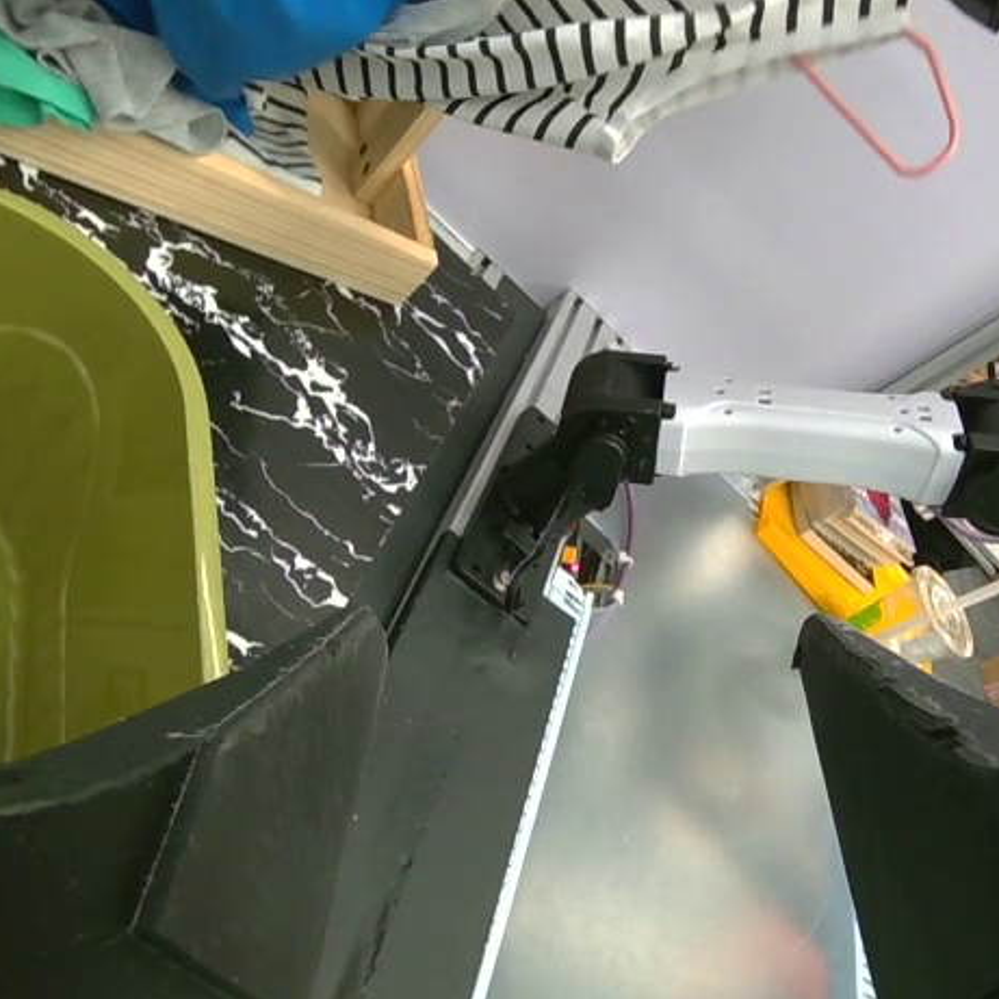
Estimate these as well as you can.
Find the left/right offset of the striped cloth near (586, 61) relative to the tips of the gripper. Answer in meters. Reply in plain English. To be in line with the striped cloth near (586, 61), the fingertips should slide 0.011 m left.
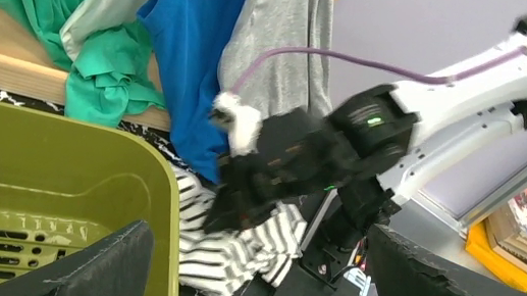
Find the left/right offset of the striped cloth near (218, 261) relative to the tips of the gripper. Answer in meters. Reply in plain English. To be in line with the striped cloth near (218, 261), the fingertips should slide 0.063 m left.
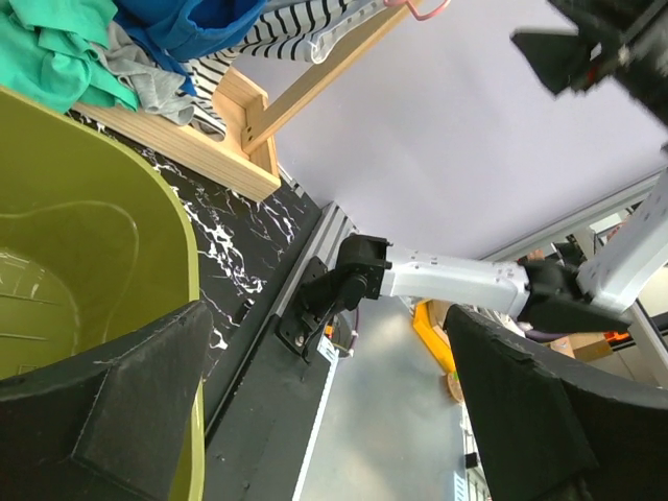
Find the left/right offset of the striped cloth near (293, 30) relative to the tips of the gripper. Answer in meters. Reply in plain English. To be in line with the striped cloth near (293, 30), the fingertips should slide 0.050 m left.
